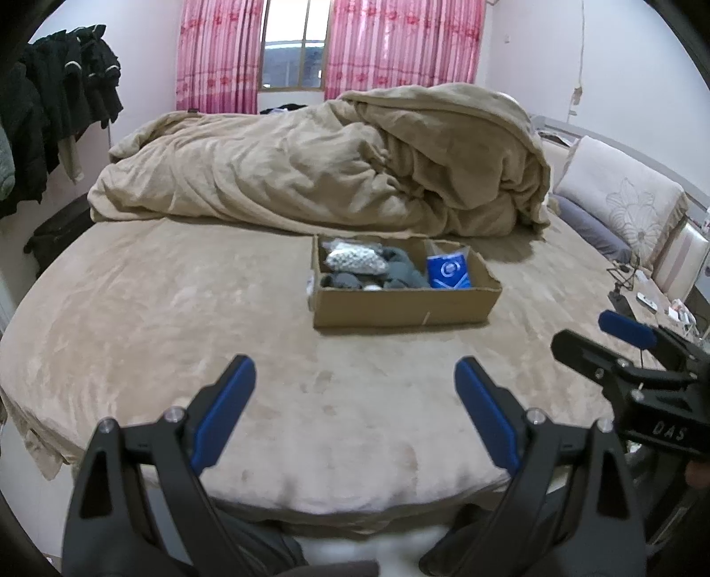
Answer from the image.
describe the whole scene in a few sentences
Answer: It's a bedroom with a beige-covered bed, a bunched-up tan duvet toward the back and pillows on the right. A cardboard box on the bed holds dark grey fabric, a blue packet and a pale patterned bundle. Pink curtains hang at the window, dark clothes hang on the left, and black gripper parts with blue pads are in the foreground.
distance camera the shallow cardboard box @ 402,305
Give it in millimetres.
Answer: about 321 millimetres
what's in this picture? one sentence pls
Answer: A bedroom seen from behind dark gripper jaws with blue pads, with an open cardboard box of items sitting on a beige bed.
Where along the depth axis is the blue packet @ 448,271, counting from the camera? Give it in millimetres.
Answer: about 361 millimetres
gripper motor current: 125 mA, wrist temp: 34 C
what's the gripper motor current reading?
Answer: The gripper motor current is 125 mA.
